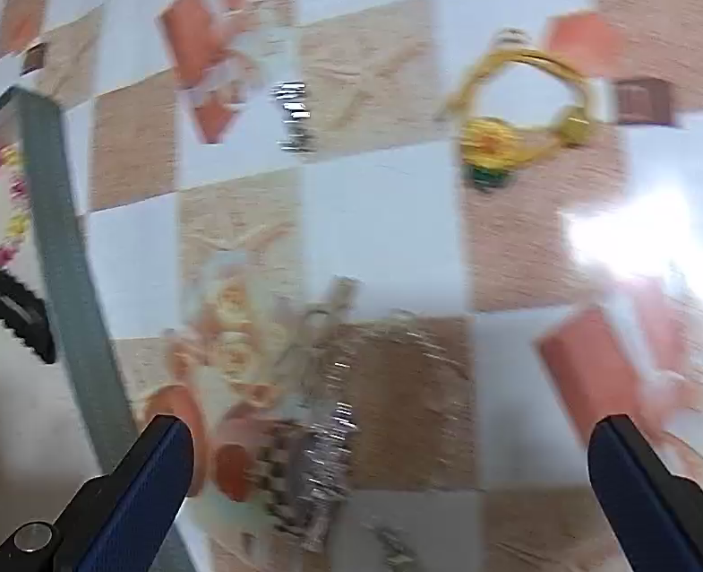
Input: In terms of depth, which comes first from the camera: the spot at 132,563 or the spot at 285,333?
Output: the spot at 132,563
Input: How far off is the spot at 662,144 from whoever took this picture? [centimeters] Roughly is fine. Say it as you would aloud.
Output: seventeen centimetres
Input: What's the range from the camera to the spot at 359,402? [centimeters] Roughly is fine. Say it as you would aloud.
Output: twenty-one centimetres
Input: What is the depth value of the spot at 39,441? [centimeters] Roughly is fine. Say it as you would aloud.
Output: twenty-seven centimetres
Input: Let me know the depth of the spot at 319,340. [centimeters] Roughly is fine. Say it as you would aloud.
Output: twenty-two centimetres
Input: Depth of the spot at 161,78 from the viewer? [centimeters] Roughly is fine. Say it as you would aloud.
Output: twenty-five centimetres
